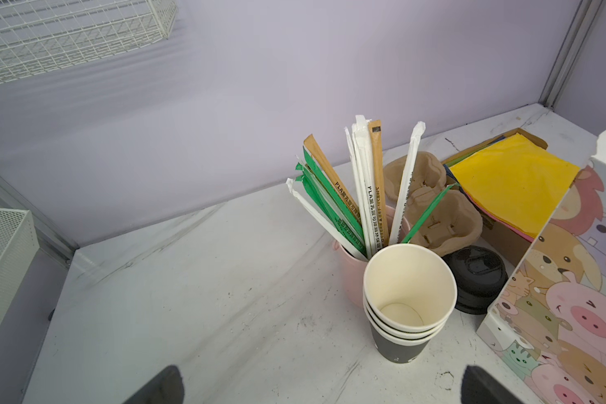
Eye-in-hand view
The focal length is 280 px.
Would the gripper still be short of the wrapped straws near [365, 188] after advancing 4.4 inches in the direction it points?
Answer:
Yep
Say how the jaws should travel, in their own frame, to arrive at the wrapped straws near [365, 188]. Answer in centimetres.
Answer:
5.0 centimetres right / 3.1 centimetres down / 27.2 centimetres forward
